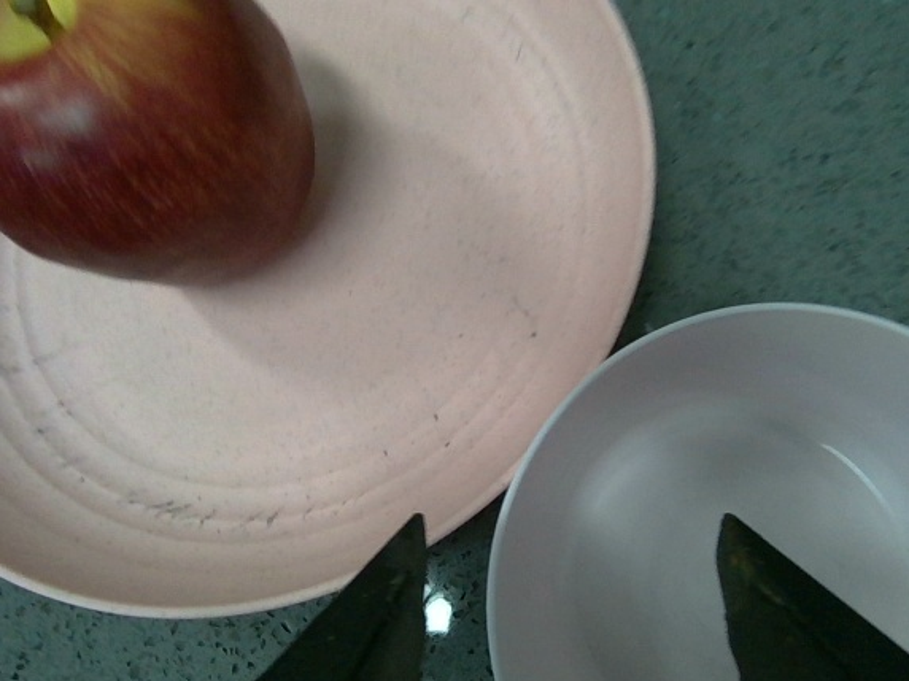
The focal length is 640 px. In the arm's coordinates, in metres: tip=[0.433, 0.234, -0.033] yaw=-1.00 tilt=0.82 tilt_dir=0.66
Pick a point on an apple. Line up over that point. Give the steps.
Apple: pixel (143, 143)
Where the gripper would land: (562, 548)
Gap right in the picture: about -0.080 m
Gap up in the picture: about 0.073 m
Picture right, in the arm's axes = (cos(yaw), sin(yaw)) = (cos(-1.00), sin(-1.00)) = (0.540, -0.841)
Picture up, in the arm's axes = (-sin(yaw), cos(yaw)) = (0.841, 0.540)
Move = gap right * picture right + gap up * picture up = -0.080 * (0.540, -0.841) + 0.073 * (0.841, 0.540) = (0.018, 0.107) m
New position = tip + move = (0.433, 0.234) + (0.018, 0.107) = (0.451, 0.341) m
Length of the move = sqrt(0.018^2 + 0.107^2) = 0.109 m
Lined up before moving (within 0.02 m)? 0.109 >= 0.02, so no
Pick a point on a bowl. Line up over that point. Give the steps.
Bowl: pixel (715, 461)
Where the gripper would land: (562, 548)
Gap right in the picture: about 0.041 m
Gap up in the picture: about 0.023 m
Picture right, in the arm's axes = (cos(yaw), sin(yaw)) = (cos(-1.00), sin(-1.00)) = (0.540, -0.841)
Picture up, in the arm's axes = (-sin(yaw), cos(yaw)) = (0.841, 0.540)
Move = gap right * picture right + gap up * picture up = 0.041 * (0.540, -0.841) + 0.023 * (0.841, 0.540) = (0.041, -0.022) m
New position = tip + move = (0.433, 0.234) + (0.041, -0.022) = (0.474, 0.212) m
Length of the move = sqrt(0.041^2 + (-0.022)^2) = 0.047 m
Lined up before moving (within 0.02 m)? 0.047 >= 0.02, so no
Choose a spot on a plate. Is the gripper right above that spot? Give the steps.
Plate: pixel (398, 318)
Where the gripper would land: (562, 548)
Gap right in the picture: about -0.046 m
Gap up in the picture: about 0.064 m
Picture right, in the arm's axes = (cos(yaw), sin(yaw)) = (cos(-1.00), sin(-1.00)) = (0.540, -0.841)
Picture up, in the arm's axes = (-sin(yaw), cos(yaw)) = (0.841, 0.540)
Move = gap right * picture right + gap up * picture up = -0.046 * (0.540, -0.841) + 0.064 * (0.841, 0.540) = (0.029, 0.073) m
New position = tip + move = (0.433, 0.234) + (0.029, 0.073) = (0.462, 0.307) m
Length of the move = sqrt(0.029^2 + 0.073^2) = 0.079 m
Lined up (within 0.02 m)? 0.079 >= 0.02, so no
